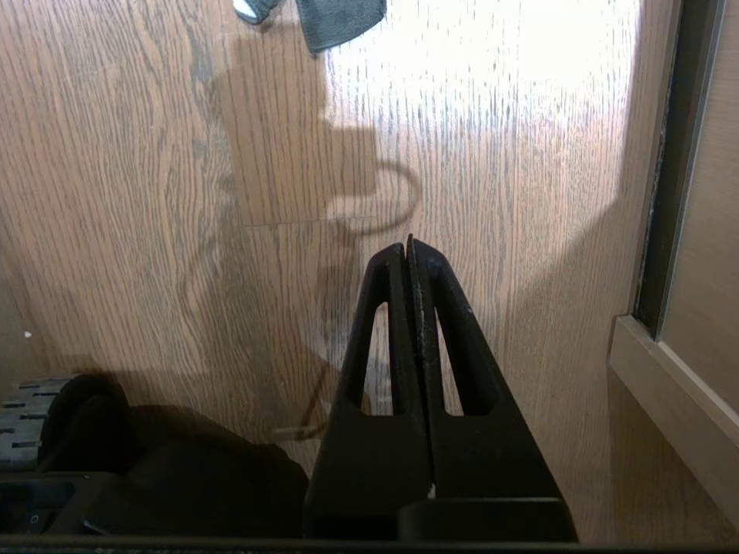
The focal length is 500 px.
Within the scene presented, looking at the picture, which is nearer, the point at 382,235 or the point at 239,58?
the point at 239,58

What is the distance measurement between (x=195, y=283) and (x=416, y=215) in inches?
8.93

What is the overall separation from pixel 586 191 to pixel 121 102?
42.6 centimetres

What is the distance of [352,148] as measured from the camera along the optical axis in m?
0.440

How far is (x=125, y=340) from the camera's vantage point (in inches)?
20.22

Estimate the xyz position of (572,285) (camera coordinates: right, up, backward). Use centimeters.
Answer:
(20.4, -0.9, -50.3)

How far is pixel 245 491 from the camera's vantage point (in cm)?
48.8

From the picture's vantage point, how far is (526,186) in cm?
45.9

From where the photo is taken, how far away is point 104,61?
40.6cm

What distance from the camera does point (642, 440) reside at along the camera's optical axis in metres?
0.594

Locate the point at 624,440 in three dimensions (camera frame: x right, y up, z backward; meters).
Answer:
(0.305, -0.197, -0.593)

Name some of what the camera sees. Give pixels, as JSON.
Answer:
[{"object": "cloth", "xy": [334, 15]}]

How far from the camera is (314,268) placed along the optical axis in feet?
1.590

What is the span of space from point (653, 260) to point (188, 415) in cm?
50.7

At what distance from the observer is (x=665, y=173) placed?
0.423 meters

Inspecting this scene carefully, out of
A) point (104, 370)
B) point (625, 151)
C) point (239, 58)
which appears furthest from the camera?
point (104, 370)

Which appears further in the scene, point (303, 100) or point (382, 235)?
point (382, 235)

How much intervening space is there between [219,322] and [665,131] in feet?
1.477
